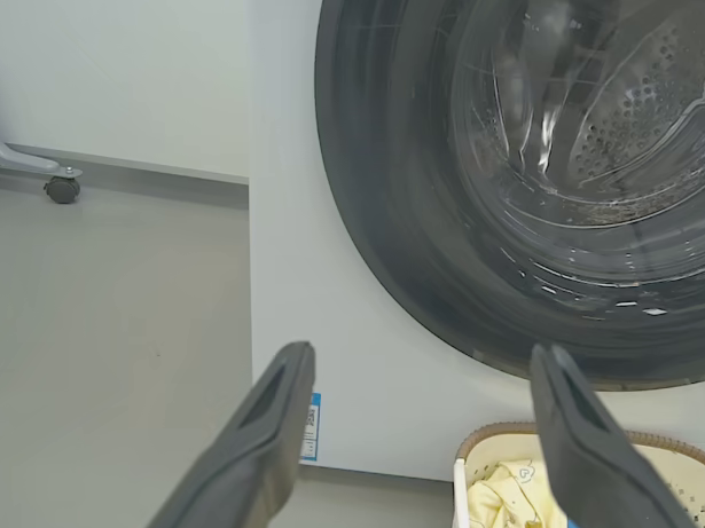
Distance of the door seen at (376, 166) from the lens?
0.415 metres.
Pixel (464, 320) is how far from the camera?
0.458 metres.
Could you work out the distance between pixel (418, 486) and pixel (201, 272)?
0.556 metres.
